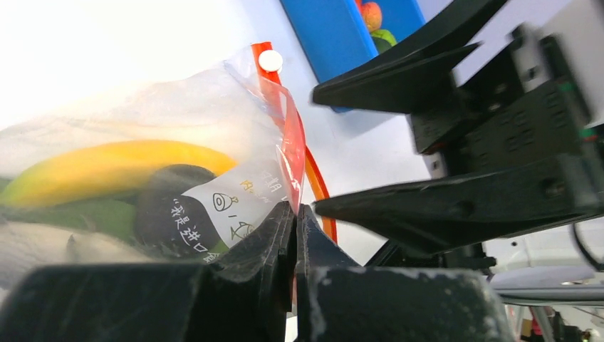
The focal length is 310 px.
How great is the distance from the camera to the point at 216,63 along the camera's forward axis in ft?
1.306

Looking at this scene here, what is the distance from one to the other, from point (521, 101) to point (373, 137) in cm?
47.3

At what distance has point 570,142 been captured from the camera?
0.126 m

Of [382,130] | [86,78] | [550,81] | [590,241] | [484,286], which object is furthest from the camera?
[382,130]

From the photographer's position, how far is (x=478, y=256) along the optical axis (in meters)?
0.459

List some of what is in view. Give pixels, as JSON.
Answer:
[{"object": "zipper", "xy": [285, 135]}]

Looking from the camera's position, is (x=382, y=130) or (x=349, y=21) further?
(x=382, y=130)

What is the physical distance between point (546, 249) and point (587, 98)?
1.246ft

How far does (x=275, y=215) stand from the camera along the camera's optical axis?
12.6 centimetres

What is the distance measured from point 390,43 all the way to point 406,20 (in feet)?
0.308

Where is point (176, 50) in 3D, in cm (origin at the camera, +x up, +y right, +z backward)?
(14.8, -15.3, -36.4)

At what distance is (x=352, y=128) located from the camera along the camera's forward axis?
22.57 inches

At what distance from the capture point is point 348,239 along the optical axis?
0.483m

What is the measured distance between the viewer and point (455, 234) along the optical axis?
0.161m

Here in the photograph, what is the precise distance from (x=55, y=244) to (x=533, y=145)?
316 mm

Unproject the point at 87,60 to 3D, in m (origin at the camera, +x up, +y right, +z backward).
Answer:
(0.110, -0.210, -0.293)

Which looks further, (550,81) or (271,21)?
(271,21)

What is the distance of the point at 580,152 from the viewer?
0.122 metres
